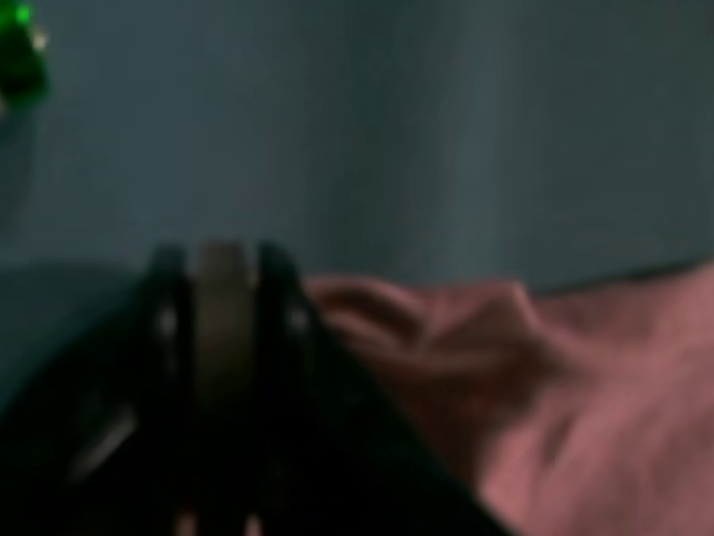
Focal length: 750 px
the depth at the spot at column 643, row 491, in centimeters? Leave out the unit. 16.4
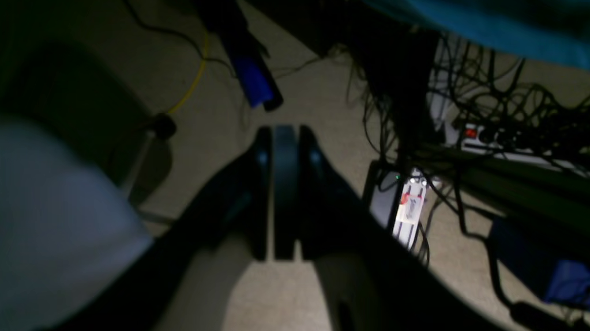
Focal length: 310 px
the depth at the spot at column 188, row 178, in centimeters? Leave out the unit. 103.7
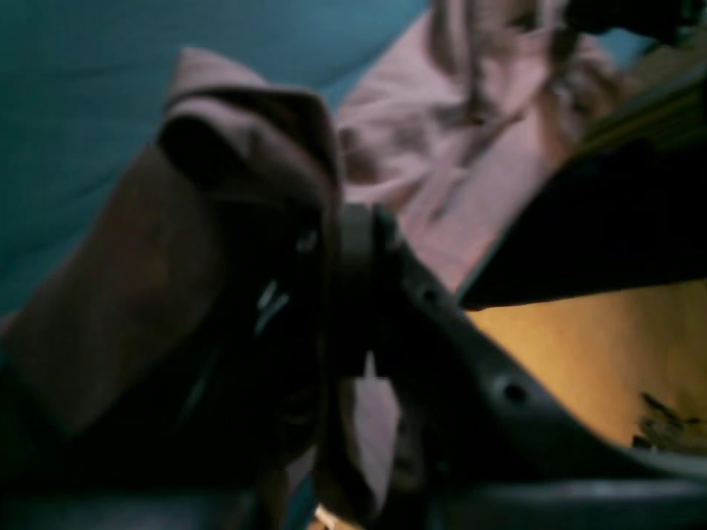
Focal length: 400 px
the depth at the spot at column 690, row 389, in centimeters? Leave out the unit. 211.7
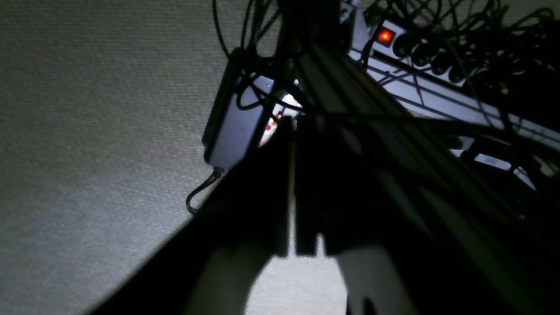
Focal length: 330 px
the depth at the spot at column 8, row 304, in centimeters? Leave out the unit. 84.0
